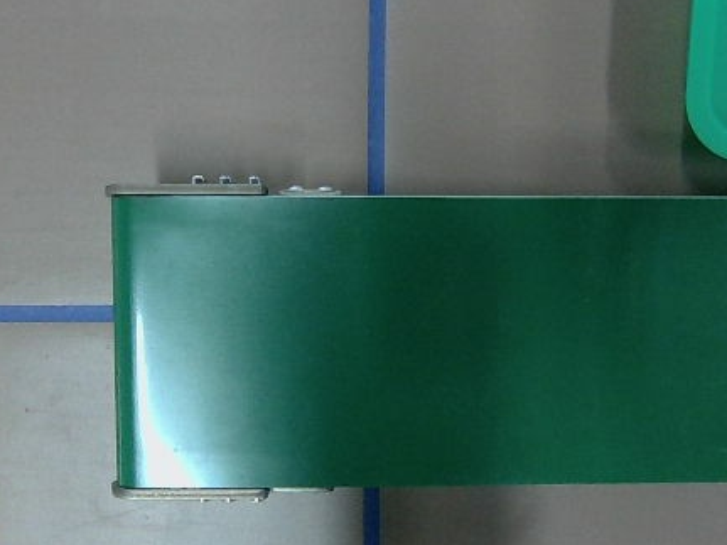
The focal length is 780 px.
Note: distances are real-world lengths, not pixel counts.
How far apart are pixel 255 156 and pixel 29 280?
0.503 ft

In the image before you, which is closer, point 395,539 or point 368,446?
point 368,446

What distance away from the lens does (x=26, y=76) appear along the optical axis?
45.8cm

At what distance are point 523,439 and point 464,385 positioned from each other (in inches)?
1.64

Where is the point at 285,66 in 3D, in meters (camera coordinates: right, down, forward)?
(-0.046, -0.121, 0.465)

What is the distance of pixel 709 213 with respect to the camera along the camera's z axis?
15.93 inches

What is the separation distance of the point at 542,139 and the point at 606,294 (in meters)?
0.117

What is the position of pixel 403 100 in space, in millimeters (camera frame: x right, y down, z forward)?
(24, -102, 469)

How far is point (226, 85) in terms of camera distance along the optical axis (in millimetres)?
464

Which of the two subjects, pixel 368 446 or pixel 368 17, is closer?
pixel 368 446

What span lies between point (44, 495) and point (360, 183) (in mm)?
267

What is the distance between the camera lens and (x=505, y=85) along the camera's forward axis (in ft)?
1.550

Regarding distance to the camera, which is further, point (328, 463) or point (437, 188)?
point (437, 188)

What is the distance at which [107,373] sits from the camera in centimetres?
46.2

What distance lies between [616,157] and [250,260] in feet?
0.765

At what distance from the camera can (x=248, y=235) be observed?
1.289 ft

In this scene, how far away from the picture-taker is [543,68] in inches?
18.64

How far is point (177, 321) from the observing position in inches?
15.47

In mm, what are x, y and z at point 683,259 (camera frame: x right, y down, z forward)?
(164, -7, 404)

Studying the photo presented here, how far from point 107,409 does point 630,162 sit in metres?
0.347

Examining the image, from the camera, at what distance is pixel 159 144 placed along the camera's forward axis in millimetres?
462
